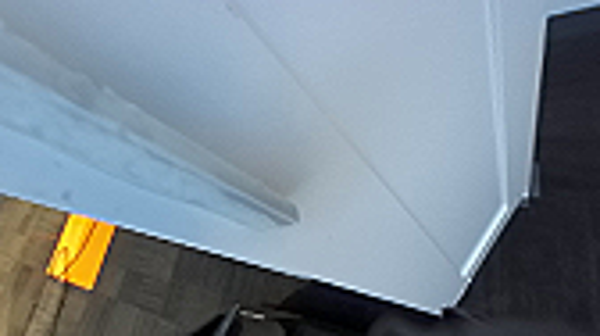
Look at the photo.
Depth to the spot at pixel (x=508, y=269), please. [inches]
31.7 inches
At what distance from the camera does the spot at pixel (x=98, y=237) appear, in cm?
188.0 centimeters
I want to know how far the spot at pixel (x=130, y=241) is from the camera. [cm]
171.8 centimeters
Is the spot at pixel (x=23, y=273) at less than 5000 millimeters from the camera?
yes
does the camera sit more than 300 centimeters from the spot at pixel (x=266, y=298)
no
